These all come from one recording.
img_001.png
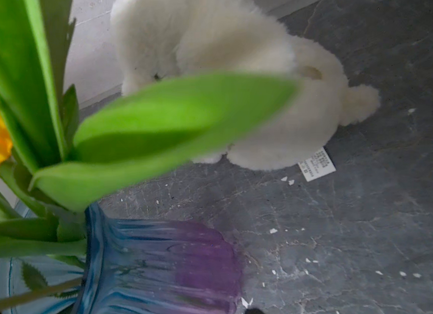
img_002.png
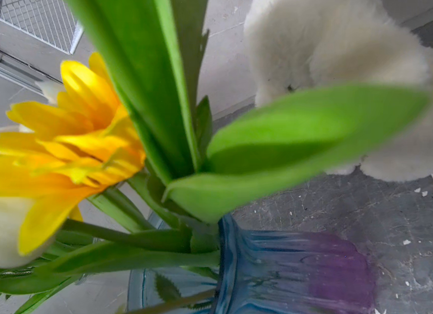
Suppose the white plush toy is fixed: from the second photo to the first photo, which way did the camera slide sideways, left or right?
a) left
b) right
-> b) right
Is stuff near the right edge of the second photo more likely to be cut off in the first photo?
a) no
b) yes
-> a) no
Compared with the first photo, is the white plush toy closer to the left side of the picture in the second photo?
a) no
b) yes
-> a) no
